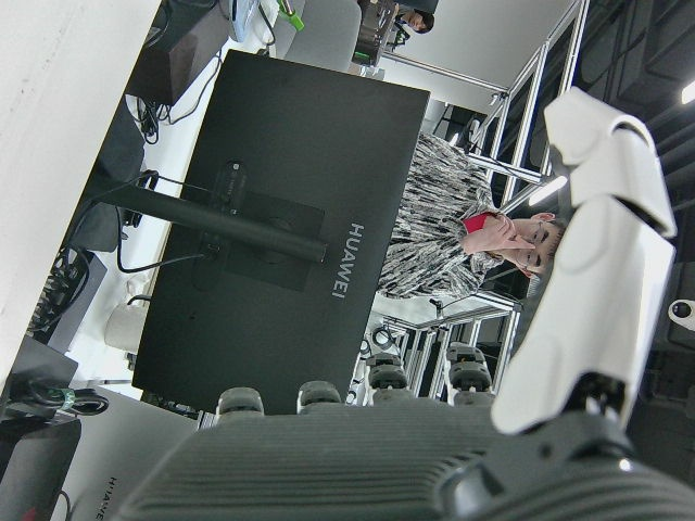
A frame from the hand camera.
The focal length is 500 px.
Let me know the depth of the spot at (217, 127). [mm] 749 mm
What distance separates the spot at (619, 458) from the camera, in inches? 4.4 in
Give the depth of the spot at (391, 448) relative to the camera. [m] 0.134 m
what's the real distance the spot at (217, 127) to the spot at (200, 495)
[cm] 69.8 cm
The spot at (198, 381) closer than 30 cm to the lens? no
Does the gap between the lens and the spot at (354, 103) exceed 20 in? yes
